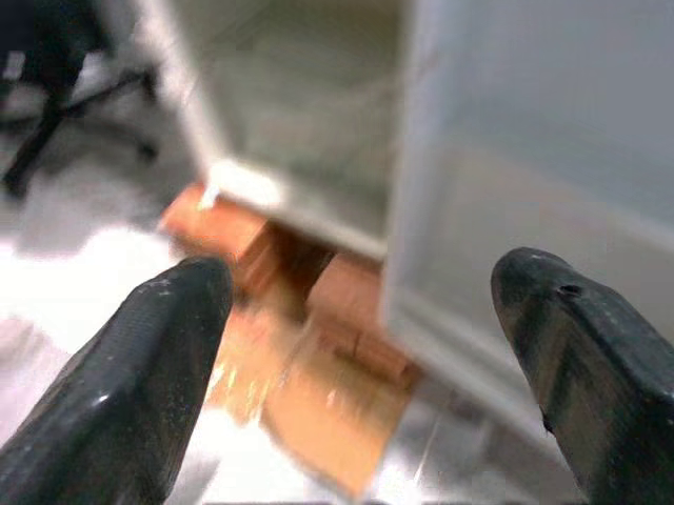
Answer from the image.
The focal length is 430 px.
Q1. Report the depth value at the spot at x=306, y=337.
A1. approx. 907 millimetres

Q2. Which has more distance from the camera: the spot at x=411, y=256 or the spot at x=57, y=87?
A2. the spot at x=57, y=87

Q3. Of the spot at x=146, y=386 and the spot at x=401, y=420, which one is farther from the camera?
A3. the spot at x=401, y=420

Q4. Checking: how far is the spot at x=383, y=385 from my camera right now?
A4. approx. 845 millimetres

